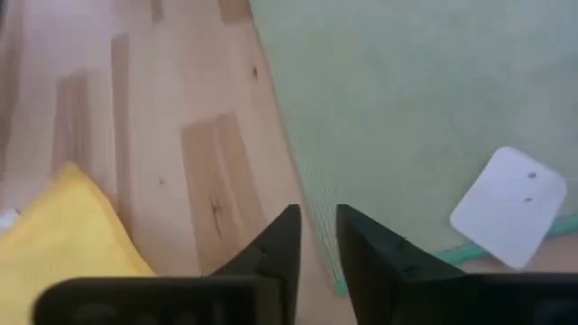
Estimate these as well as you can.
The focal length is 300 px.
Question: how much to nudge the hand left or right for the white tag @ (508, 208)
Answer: right: 4.0 in

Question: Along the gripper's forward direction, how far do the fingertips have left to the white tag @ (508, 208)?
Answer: 1.4 in

